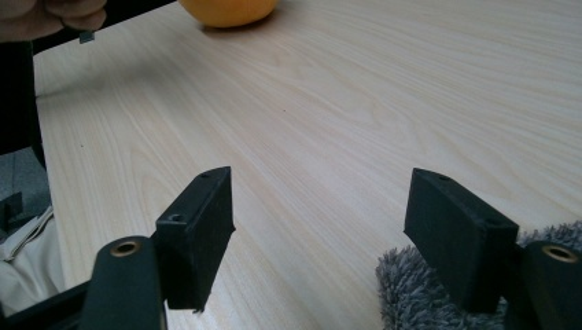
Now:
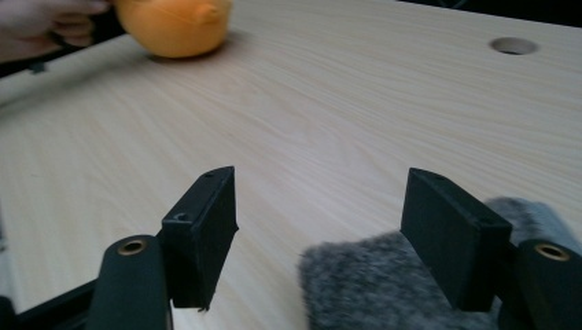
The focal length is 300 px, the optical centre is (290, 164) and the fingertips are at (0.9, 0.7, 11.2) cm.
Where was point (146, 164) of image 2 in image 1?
[193, 139]
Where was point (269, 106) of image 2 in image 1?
[327, 81]
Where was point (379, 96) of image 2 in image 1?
[458, 73]
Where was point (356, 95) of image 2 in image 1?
[429, 71]
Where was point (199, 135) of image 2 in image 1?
[250, 110]
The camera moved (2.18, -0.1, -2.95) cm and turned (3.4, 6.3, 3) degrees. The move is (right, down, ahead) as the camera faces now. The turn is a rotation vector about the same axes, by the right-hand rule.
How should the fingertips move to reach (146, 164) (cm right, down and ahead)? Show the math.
Same point in image 1: (193, 139)
Lens distortion: small
Corrected for the turn = (193, 139) rotated by (-3.4, -6.3, -3) degrees = (155, 162)
Parallax in x = 155 − 146 = 9 px, too small to triangulate
Depth by eye ≈ 27.6 cm
Right of the camera ≈ -13.4 cm
Down from the camera ≈ 0.0 cm
Offset = (right, down, depth) − fingertips = (-13.4, 0.0, 27.6) − (0.9, 0.7, 11.2) = (-14.3, -0.7, 16.4) cm
Between the fingers? no
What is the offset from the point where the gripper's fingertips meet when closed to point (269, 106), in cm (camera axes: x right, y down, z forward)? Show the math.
Same point in image 1: (327, 81)
Lens distortion: small
Corrected for the turn = (327, 81) rotated by (-3.4, -6.3, -3) degrees = (290, 99)
Parallax in x = 290 − 269 = 21 px
Pixels from centre = 290 − 290 = 0 px
Depth = (focal length × move right − pixels from centre × move ahead) ÷ parallax = (300 × 2.18 − 0 × (-2.95)) ÷ 21 = (654 − 0) ÷ 21 = 654 ÷ 21 = 31.1 cm
Right of the camera = (x − centre x) × depth ÷ focal length = (269 − 290) × 31.1 ÷ 300 = -2.2 cm
Down from the camera = (y − centre y) × depth ÷ focal length = (106 − 164) × 31.1 ÷ 300 = -6.0 cm
Offset = (right, down, depth) − fingertips = (-2.2, -6.0, 31.1) − (0.9, 0.7, 11.2) = (-3.1, -6.7, 19.9) cm
Between the fingers? no
